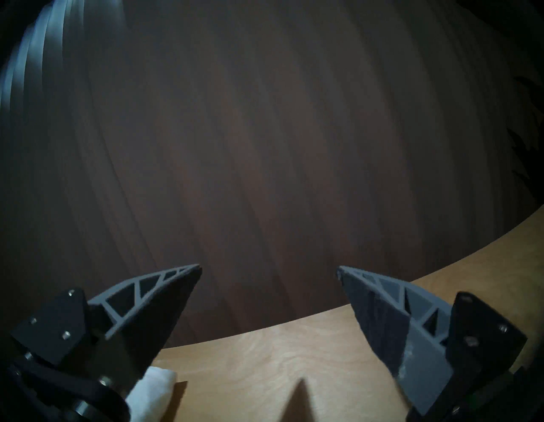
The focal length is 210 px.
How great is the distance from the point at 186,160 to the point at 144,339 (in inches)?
28.63

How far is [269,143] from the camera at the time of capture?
0.678 m

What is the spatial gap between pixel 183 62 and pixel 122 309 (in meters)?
0.832

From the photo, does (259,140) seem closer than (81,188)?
Yes

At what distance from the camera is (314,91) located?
638mm

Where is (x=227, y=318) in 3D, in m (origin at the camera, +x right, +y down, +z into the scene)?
(-0.178, 0.468, 0.851)

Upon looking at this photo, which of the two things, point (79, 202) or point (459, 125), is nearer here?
point (459, 125)

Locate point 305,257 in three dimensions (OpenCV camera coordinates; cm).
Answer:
(13.6, 17.7, 76.1)

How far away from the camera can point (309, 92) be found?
64.0 centimetres

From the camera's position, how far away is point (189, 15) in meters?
0.614

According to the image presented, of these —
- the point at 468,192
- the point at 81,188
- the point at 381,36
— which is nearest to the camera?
the point at 381,36

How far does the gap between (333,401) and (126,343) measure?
0.151 metres

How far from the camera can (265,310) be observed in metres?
0.829

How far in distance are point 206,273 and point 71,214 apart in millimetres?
700

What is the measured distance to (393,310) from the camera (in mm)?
65

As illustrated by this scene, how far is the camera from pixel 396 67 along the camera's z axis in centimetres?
60.4

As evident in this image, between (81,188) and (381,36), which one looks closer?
(381,36)

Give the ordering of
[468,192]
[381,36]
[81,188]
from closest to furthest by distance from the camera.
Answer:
1. [381,36]
2. [468,192]
3. [81,188]

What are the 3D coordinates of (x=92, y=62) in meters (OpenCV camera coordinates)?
(-0.751, -0.623, 0.674)

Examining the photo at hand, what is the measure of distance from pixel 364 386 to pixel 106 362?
0.550ft

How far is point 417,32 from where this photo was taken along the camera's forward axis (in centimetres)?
56.9

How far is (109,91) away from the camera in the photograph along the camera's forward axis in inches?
27.23

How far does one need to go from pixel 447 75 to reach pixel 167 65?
1012 mm
